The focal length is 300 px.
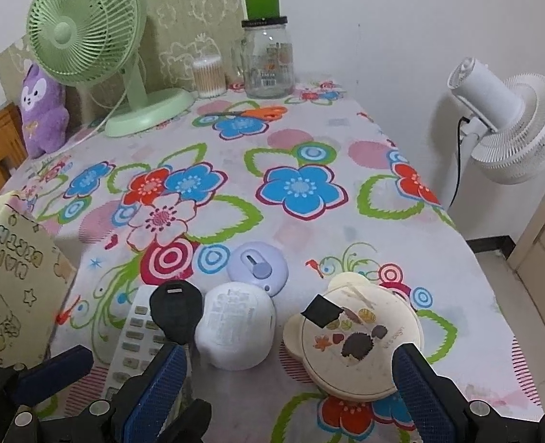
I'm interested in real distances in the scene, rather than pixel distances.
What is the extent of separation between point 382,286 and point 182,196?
0.655ft

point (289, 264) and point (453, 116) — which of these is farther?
point (453, 116)

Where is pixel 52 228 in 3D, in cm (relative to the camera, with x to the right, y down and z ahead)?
(-25.8, -0.3, 27.8)

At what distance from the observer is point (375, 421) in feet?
0.40

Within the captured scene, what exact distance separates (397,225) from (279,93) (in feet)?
1.07

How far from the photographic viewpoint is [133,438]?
0.06m

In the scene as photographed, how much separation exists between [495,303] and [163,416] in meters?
0.21

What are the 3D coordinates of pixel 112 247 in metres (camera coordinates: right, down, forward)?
(-0.146, 0.019, 0.241)

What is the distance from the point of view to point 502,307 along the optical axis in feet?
2.85

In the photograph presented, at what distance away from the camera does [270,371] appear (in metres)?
0.15

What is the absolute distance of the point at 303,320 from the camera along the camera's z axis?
6.42 inches

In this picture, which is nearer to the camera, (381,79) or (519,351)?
(519,351)

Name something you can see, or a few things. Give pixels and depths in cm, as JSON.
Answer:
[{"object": "cream case", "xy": [356, 347], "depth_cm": 14.6}]

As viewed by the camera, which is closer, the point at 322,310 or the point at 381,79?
the point at 322,310

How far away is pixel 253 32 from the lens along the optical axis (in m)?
0.39

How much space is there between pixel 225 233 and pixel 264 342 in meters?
0.11

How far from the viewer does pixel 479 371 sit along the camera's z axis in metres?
0.13

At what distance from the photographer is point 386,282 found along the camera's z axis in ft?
0.61
